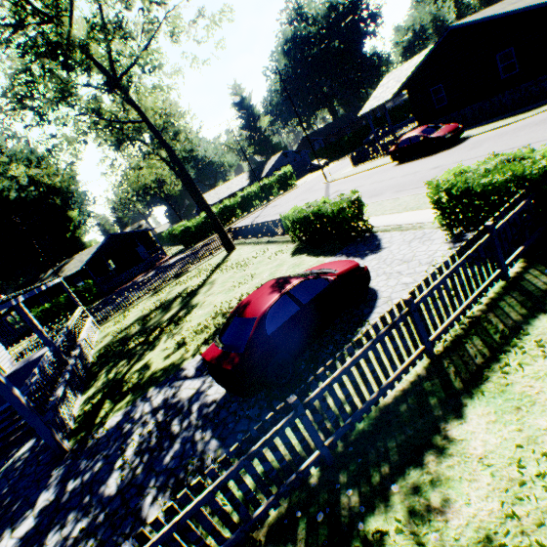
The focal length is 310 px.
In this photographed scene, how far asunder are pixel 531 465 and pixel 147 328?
52.4 feet

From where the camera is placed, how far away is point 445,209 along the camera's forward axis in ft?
28.8

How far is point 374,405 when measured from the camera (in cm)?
510

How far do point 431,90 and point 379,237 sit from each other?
2139cm

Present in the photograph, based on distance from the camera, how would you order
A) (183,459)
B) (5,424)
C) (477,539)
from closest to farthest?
(477,539) < (183,459) < (5,424)

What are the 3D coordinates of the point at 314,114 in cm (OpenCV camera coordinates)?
(991, -3889, 7621)

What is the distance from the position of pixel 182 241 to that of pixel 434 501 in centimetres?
4121

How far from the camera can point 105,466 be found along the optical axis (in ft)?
24.1

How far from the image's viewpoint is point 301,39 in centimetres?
6768

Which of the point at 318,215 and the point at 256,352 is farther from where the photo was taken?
the point at 318,215

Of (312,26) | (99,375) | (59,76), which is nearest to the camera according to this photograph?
(99,375)

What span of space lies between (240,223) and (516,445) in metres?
37.2

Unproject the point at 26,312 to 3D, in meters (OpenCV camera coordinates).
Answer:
(-9.67, 1.50, 12.17)

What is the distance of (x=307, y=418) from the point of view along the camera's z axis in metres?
4.41

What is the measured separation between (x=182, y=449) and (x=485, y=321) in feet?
21.1

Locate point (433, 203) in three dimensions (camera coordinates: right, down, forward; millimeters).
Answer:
(4461, -1957, 8758)

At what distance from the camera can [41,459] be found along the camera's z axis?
9.13 metres

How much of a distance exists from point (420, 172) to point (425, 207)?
7010mm

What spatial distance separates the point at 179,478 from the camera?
19.3 feet

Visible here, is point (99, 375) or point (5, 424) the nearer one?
point (5, 424)

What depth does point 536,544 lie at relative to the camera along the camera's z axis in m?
2.97

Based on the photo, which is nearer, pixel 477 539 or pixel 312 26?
pixel 477 539

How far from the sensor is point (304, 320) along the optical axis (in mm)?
7061
